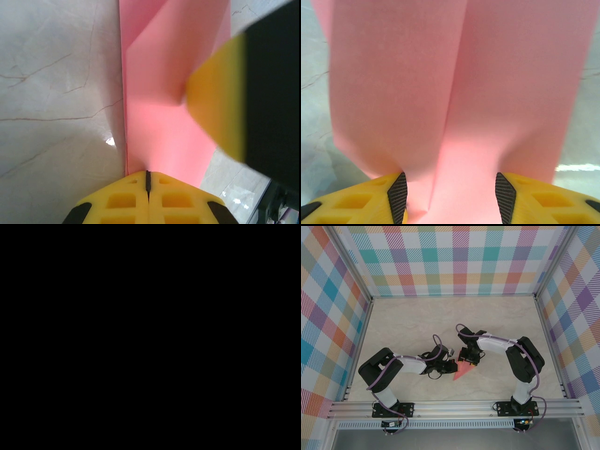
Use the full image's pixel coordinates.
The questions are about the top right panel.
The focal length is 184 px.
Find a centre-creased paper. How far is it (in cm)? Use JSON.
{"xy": [450, 92], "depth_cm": 8.0}
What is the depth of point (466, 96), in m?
0.080
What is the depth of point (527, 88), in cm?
7.4
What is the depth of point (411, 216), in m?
0.132
